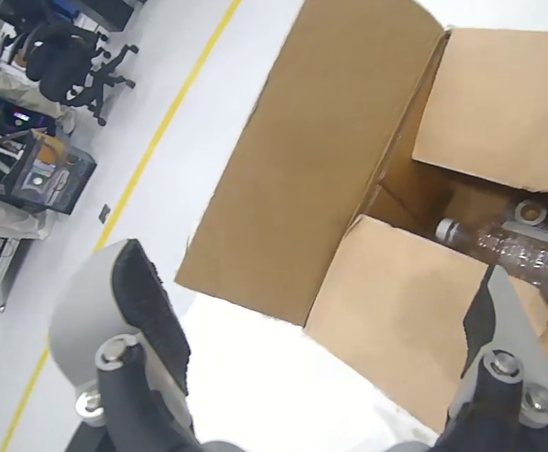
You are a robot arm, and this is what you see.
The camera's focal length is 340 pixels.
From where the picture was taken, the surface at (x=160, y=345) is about 97 mm away.
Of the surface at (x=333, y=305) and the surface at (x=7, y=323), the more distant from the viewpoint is the surface at (x=7, y=323).
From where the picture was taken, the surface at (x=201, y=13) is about 2321 mm away.
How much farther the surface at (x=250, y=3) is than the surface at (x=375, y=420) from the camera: 1623 mm.
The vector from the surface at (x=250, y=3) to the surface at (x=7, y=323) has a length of 3036 mm.
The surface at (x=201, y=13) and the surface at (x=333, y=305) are 2560 mm apart.
